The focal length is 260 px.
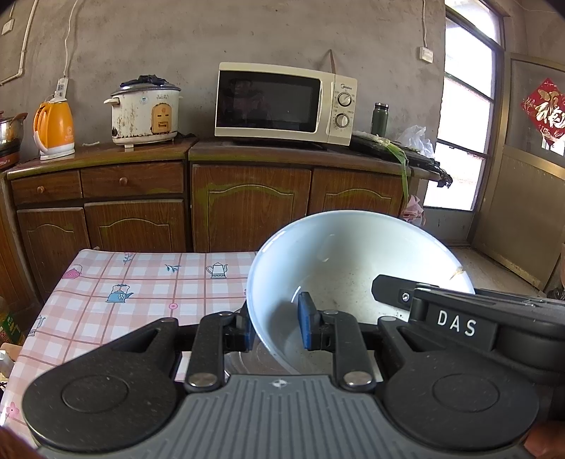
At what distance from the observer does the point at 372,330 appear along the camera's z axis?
0.303 ft

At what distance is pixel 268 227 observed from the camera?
858 mm

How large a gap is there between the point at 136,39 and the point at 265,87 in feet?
2.583

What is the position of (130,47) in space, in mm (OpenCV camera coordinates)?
(-709, -910, 832)

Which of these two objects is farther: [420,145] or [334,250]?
[420,145]

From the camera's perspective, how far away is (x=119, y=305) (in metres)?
0.459

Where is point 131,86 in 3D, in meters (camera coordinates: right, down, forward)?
(-0.519, -0.537, 0.689)

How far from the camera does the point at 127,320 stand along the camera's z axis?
1.416ft

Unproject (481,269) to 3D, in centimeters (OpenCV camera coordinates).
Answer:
(157.1, 22.7, 161.5)

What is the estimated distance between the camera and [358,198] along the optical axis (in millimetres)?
872

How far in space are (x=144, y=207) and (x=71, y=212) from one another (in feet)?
0.944

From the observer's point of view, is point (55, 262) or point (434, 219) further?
point (434, 219)

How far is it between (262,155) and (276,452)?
2.522ft

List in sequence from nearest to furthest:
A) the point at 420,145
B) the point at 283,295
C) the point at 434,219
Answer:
the point at 283,295
the point at 420,145
the point at 434,219

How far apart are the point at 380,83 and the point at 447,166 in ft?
3.133

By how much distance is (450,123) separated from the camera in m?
1.497

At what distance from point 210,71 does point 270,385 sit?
1.272 meters

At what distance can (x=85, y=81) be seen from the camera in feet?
2.756

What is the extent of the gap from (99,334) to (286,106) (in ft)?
2.618

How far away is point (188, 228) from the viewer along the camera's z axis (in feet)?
2.702

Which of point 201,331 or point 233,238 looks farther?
point 233,238

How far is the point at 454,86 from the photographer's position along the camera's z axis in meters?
1.366

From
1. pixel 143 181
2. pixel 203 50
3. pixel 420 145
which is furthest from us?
pixel 420 145
